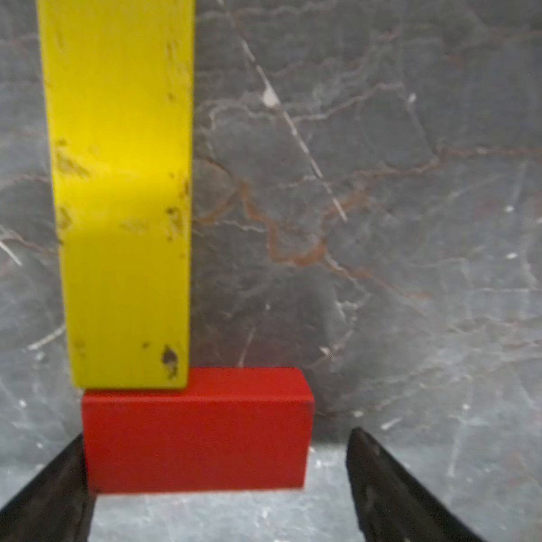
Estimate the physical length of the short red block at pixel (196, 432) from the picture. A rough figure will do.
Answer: roughly 6 centimeters
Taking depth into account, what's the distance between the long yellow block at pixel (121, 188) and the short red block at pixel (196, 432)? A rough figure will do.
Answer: roughly 6 centimeters
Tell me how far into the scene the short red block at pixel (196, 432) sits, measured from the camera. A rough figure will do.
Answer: roughly 8 centimeters
